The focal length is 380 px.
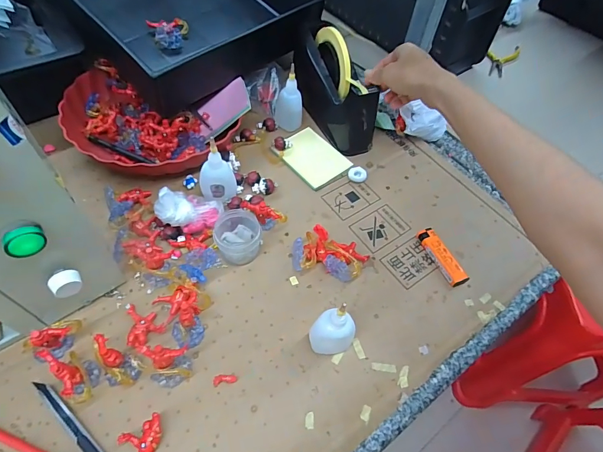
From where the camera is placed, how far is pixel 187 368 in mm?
377

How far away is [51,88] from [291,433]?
1.862ft

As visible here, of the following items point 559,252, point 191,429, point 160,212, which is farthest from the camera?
point 160,212

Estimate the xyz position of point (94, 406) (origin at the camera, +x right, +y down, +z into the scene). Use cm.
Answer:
(-19.6, 17.1, 35.5)

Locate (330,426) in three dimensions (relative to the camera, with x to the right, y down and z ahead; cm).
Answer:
(2.8, 19.4, 36.2)

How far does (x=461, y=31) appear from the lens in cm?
61.4

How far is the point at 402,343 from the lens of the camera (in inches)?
16.19

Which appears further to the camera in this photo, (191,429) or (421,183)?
(421,183)

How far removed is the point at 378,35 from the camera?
29.14 inches

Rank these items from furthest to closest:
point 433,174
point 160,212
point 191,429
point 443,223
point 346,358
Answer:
1. point 433,174
2. point 443,223
3. point 160,212
4. point 346,358
5. point 191,429

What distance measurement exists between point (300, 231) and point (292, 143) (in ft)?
0.516

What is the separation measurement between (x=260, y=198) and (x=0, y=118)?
1.004 ft

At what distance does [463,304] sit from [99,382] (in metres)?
0.402

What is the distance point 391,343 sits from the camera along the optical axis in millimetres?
411

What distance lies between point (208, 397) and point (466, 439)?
0.969 metres

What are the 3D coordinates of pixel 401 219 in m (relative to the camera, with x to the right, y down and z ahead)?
(0.138, -0.009, 0.515)

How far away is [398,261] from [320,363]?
0.540 feet

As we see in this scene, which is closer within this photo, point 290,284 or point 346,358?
point 346,358

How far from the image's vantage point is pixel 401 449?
100.3cm

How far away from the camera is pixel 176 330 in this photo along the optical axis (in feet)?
1.322

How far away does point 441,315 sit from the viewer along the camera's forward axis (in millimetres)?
434

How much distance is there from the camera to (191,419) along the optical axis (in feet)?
1.169

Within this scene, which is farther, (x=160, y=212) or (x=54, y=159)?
(x=54, y=159)
